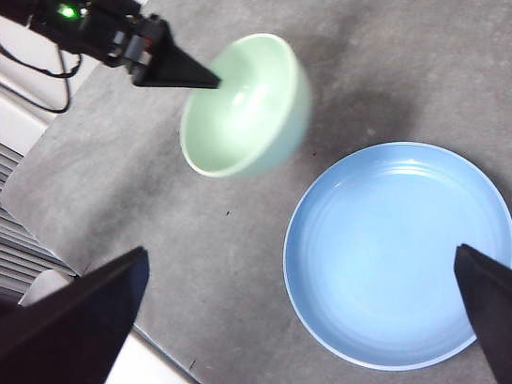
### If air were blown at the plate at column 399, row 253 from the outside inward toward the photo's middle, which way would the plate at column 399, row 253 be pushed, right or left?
left

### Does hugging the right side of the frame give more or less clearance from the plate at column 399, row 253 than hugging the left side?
less

